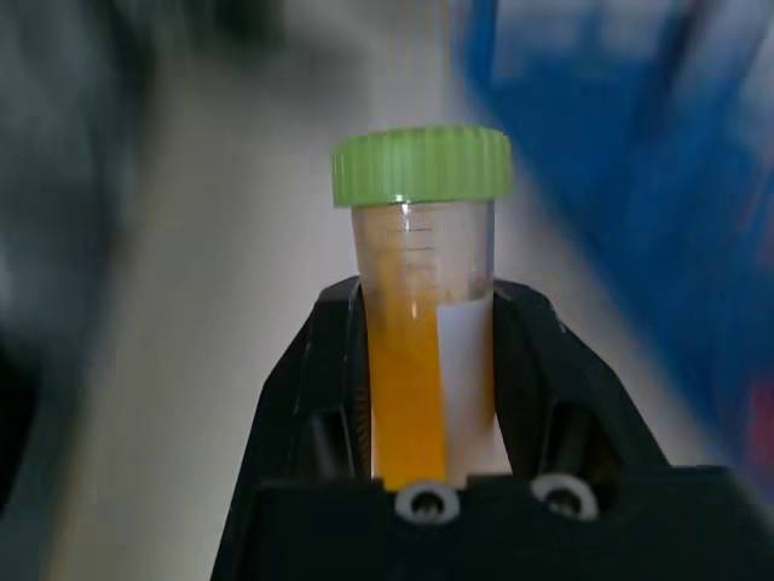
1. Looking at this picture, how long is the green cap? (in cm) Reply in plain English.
I make the green cap about 3.1 centimeters.
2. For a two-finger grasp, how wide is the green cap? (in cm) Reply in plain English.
My estimate is 1.2 centimeters.
